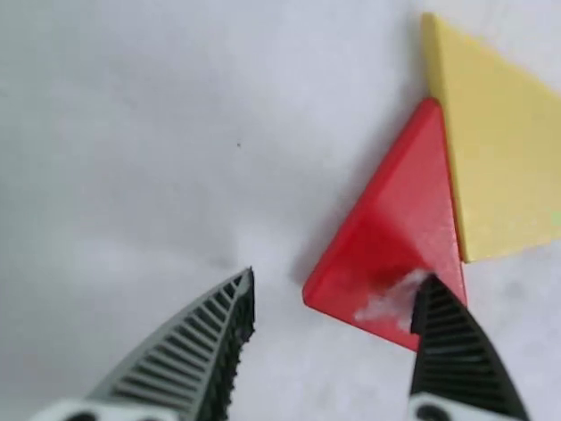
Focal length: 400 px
the point at (516, 121) camera distance (cm) = 9.4
depth at the point at (184, 31) (cm) = 8.6
straight-line distance the point at (388, 404) to the point at (184, 31) (cm) = 13.5
